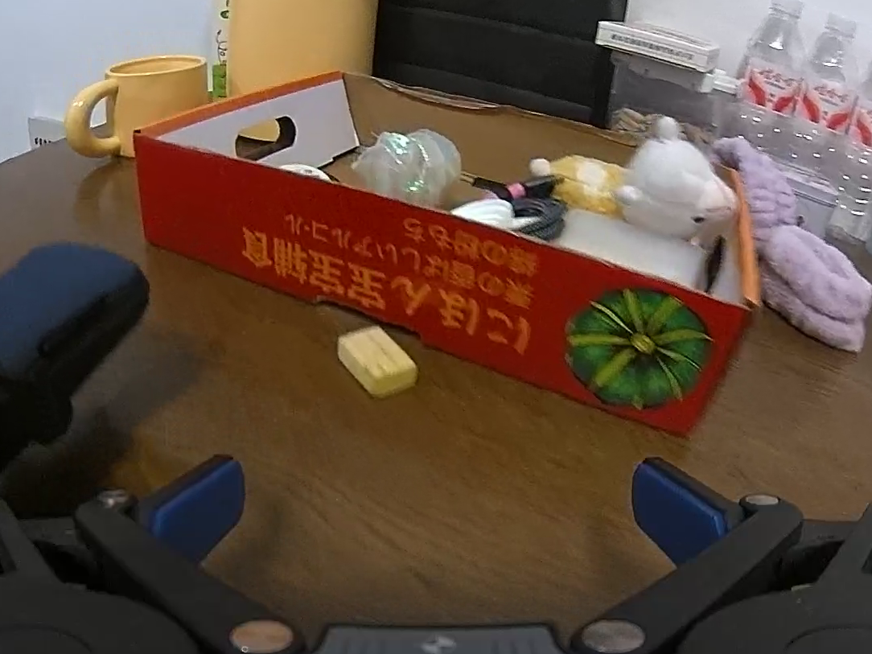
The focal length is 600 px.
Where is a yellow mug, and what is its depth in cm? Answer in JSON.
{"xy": [150, 89], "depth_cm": 43.1}
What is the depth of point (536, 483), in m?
0.220
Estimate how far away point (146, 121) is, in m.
0.445
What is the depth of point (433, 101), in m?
0.456
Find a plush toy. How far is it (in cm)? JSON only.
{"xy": [673, 195], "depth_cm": 29.2}
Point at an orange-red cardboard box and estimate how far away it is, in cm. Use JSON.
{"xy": [642, 347], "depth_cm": 23.5}
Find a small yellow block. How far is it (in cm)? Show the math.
Pixel: (369, 355)
Endpoints: (350, 333), (403, 390)
Size in the image = sqrt((403 - 350)**2 + (390 - 333)**2) = 78 px
Real size ~ 3.5 cm
Distance = focal length * real size / size in the image = 600 * 3.5 / 78 = 26.9 cm
